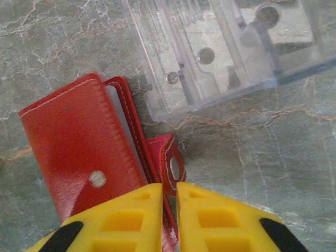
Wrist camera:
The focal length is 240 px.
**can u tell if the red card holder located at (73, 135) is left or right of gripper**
Left

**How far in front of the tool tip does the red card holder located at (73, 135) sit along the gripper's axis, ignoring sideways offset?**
3.7 cm

